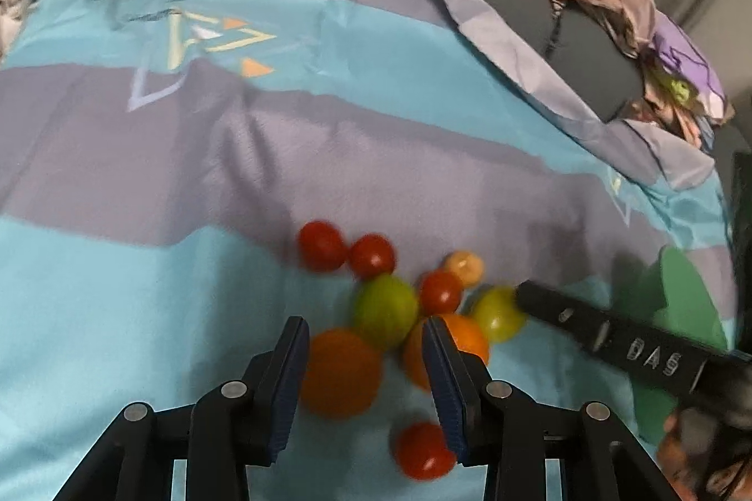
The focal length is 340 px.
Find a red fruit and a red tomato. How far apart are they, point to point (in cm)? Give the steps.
Red fruit: pixel (373, 255), depth ~ 19.3 cm
Red tomato: pixel (423, 456), depth ~ 13.4 cm
Gap across the image ~ 9.4 cm
Depth gap = 19.3 - 13.4 = 5.9 cm
Distance = sqrt(gap across the image**2 + depth gap**2) = sqrt(9.4**2 + 5.9**2) = 11.1 cm
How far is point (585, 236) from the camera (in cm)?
25.9
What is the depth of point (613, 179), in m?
0.434
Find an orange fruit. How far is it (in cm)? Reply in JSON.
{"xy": [342, 378], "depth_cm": 13.8}
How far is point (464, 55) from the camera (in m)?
0.437
